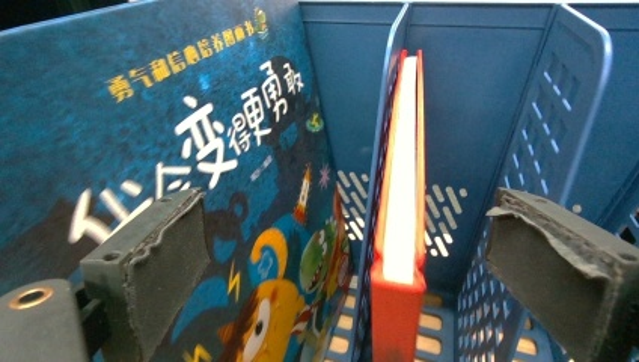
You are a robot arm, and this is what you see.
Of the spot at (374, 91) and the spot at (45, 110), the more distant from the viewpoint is the spot at (374, 91).
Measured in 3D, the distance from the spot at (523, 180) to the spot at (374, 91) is 0.11 m.
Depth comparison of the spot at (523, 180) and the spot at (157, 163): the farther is the spot at (523, 180).
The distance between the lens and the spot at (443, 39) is 0.21 m.
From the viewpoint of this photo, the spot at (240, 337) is 0.17 m away.
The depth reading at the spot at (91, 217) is 0.10 m.
